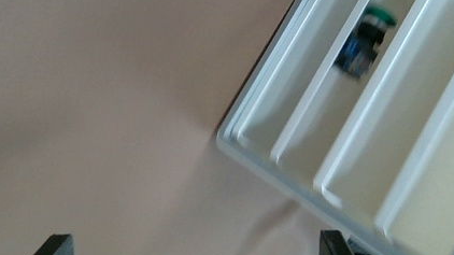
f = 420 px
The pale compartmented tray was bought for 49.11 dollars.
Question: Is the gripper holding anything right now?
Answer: No, nothing can be seen held between its dark fingertips.

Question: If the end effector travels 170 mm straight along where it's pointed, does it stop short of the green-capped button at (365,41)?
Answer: Yes.

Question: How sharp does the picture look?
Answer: It looks rather soft and slightly blurry, without much crisp detail.

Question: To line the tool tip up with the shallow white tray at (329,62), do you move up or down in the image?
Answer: Up.

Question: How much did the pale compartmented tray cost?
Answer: 49.11 dollars

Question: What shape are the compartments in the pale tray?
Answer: They are long, narrow and straight-sided, running side by side like channels.

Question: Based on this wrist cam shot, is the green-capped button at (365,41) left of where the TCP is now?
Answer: No.

